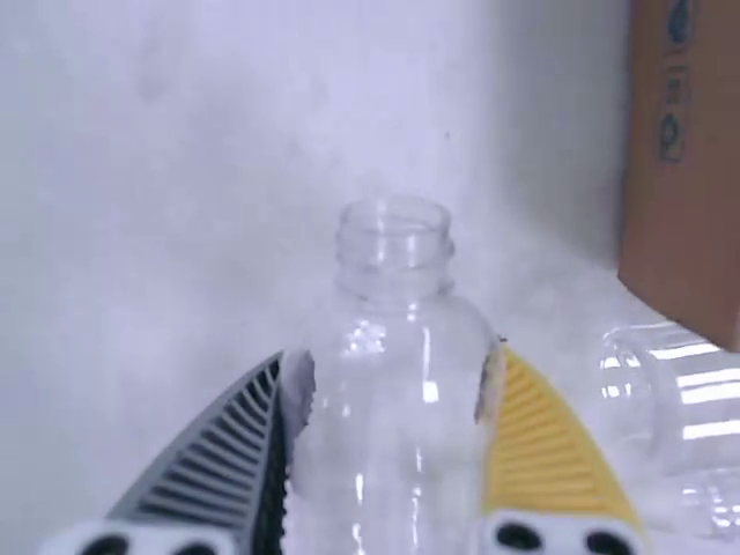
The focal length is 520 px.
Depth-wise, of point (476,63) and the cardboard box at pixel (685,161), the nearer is the cardboard box at pixel (685,161).
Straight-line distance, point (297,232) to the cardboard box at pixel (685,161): nine centimetres.
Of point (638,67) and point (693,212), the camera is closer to point (693,212).
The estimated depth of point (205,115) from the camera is fourteen centimetres.
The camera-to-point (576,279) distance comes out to fifteen centimetres.
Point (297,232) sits fifteen centimetres from the camera.
